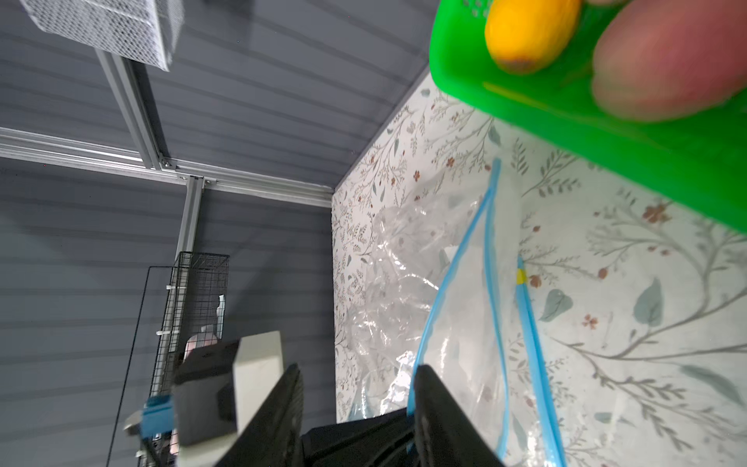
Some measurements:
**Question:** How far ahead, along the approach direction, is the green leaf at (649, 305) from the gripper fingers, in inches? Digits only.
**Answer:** 3.1

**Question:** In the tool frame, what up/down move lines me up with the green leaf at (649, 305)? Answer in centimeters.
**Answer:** down: 3.7

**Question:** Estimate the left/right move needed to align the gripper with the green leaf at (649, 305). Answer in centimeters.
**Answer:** right: 19.8

